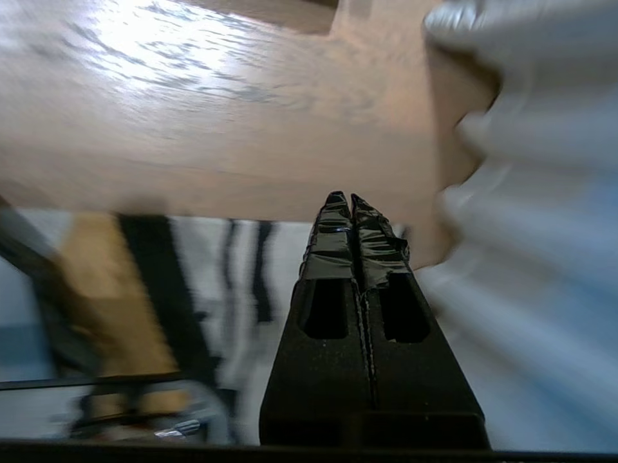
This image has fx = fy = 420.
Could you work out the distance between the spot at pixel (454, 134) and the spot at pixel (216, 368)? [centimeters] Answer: 70.9 cm
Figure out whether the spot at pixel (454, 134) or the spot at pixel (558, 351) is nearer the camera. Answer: The spot at pixel (558, 351)
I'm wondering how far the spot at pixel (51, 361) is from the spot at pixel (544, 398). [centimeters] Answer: 74.0 cm
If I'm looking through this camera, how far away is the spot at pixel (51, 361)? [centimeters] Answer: 51.2 cm
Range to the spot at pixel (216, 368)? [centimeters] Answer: 84.1 cm
